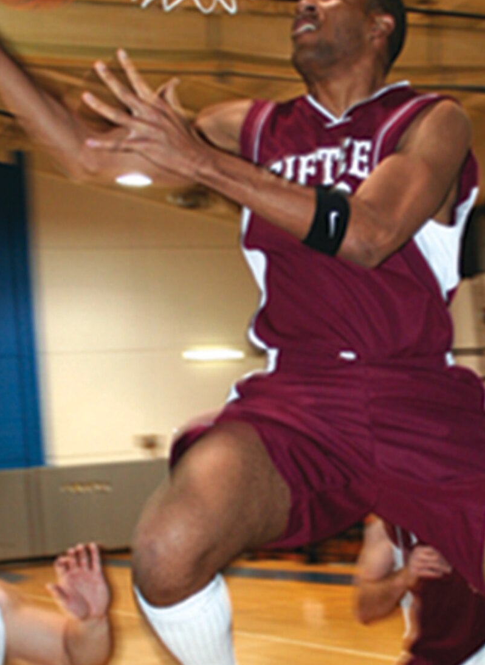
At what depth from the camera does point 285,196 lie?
2.15 metres

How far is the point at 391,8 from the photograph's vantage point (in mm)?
2698

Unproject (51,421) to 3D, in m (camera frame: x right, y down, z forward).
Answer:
(-2.60, 1.21, 16.54)

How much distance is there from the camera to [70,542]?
1604 cm

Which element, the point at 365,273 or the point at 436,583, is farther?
the point at 436,583

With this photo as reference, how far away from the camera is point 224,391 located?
17353 mm

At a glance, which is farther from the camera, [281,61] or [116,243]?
[116,243]

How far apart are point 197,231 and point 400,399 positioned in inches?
609

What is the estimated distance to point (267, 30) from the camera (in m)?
9.23

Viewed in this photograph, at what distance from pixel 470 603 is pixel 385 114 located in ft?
3.96

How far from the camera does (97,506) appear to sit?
16.3 metres

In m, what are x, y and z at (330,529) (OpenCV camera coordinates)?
(0.17, 0.39, 2.40)

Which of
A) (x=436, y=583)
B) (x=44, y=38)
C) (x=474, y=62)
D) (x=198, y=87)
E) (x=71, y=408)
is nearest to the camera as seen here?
(x=436, y=583)

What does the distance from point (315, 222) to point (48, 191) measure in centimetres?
1504

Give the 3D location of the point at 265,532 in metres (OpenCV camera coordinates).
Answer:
(0.04, 0.38, 2.28)

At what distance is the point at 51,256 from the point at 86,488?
3.21m

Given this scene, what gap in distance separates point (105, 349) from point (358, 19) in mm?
14526

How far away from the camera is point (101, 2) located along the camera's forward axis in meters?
8.44

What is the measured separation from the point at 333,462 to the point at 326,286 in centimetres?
37

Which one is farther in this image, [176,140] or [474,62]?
[474,62]

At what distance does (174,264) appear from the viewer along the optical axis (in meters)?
17.5

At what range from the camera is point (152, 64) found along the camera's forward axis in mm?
8755

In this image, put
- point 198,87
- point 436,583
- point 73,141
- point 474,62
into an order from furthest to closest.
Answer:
1. point 198,87
2. point 474,62
3. point 436,583
4. point 73,141
